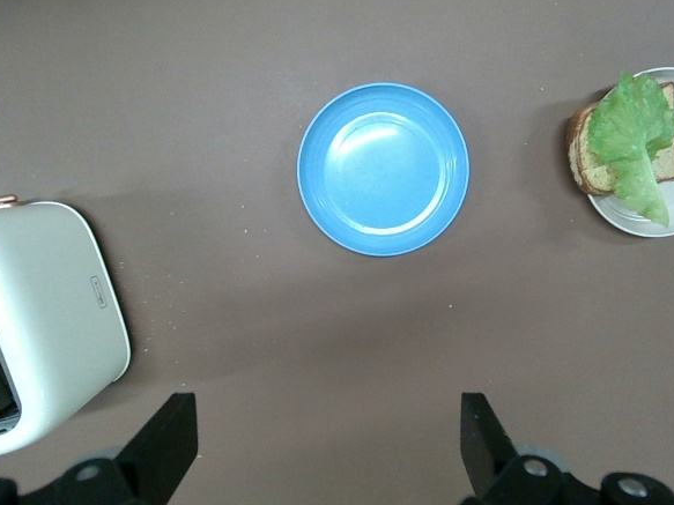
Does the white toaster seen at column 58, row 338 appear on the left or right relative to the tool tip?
Left
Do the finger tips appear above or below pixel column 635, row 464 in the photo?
Above
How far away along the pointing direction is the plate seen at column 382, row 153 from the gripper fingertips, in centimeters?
37.5 cm
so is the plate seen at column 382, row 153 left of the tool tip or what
No
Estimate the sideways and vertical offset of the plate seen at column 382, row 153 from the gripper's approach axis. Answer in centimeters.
3.7 cm right; 12.3 cm up
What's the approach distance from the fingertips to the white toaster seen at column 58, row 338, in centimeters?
25.6 cm
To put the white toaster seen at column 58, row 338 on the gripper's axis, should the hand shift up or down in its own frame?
Down
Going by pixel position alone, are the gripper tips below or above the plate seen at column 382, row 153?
Below
